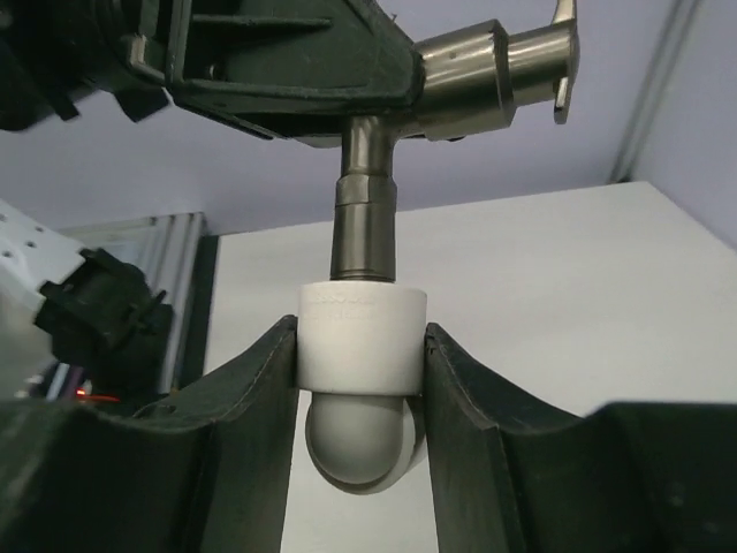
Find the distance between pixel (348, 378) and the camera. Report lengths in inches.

4.6

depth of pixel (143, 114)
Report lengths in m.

0.249

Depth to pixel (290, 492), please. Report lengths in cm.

39.0

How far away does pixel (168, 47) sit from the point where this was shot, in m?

0.146

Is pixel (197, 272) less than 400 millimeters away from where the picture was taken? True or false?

false

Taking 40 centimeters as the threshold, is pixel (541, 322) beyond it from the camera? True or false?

true

